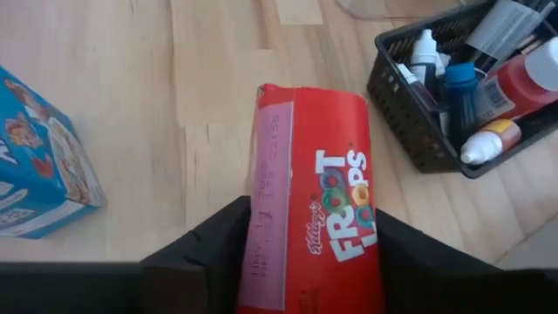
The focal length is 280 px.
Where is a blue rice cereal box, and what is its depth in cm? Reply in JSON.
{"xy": [51, 192], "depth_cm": 12.9}
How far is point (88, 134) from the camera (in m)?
0.196
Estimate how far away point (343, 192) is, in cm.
7.4
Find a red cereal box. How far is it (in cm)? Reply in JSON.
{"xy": [310, 265], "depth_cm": 6.8}
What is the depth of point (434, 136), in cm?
18.1
